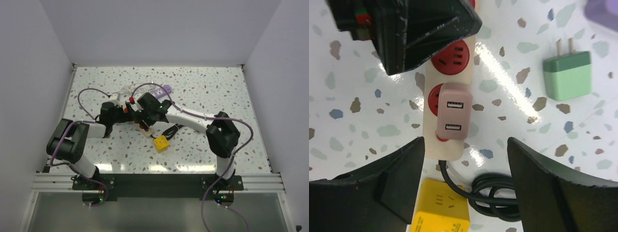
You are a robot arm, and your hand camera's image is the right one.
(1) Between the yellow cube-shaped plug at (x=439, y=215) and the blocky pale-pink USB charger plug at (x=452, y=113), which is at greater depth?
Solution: yellow cube-shaped plug
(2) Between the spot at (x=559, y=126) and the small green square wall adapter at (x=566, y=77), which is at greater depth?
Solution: spot at (x=559, y=126)
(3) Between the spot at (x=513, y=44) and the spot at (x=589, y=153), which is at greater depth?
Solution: spot at (x=589, y=153)
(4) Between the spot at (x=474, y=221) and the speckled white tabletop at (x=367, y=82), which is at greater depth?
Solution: spot at (x=474, y=221)
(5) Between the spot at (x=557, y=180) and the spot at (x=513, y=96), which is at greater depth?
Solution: spot at (x=513, y=96)
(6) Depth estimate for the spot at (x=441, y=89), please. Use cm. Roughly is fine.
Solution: 15
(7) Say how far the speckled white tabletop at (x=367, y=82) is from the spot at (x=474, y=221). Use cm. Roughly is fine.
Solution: 23
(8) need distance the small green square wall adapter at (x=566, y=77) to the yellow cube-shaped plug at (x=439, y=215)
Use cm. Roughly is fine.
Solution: 19
